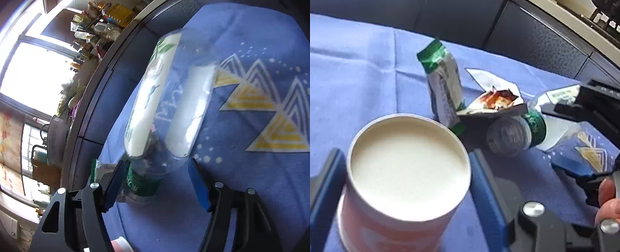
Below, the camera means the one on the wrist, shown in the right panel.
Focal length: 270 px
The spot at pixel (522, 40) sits 95.9cm from the camera.
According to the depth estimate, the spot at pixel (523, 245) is 7.6cm from the camera.
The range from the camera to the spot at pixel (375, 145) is 11.4cm.
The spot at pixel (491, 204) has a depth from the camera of 9.4cm.
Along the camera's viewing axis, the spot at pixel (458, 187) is 11.3cm out.
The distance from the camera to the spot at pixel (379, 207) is 9.5cm.
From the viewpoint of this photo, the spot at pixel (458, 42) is 95.2cm away.
